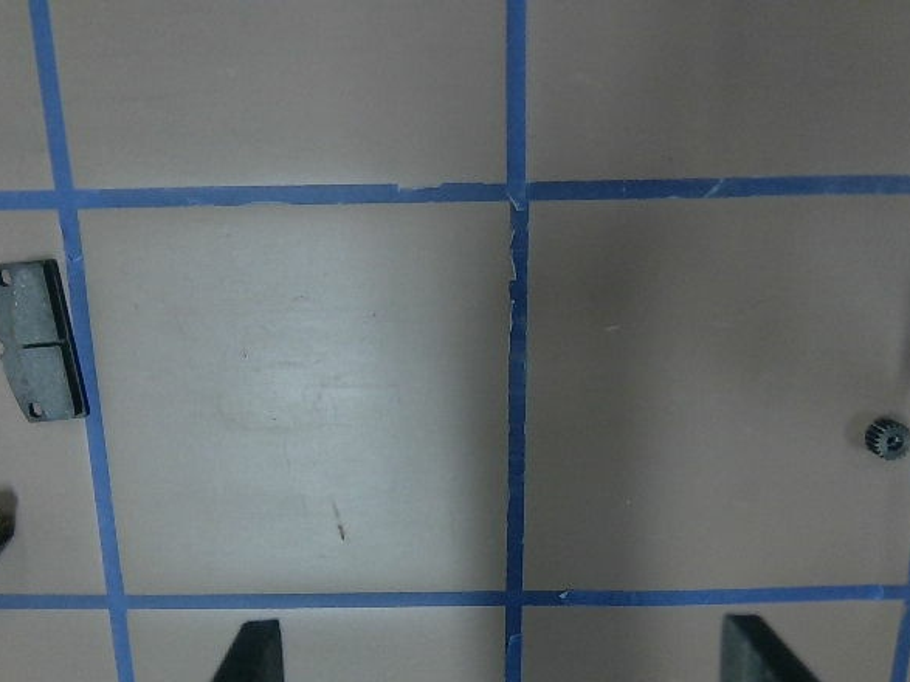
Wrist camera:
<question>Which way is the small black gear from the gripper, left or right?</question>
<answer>right</answer>
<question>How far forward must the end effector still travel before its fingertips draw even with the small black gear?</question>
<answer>25.0 centimeters</answer>
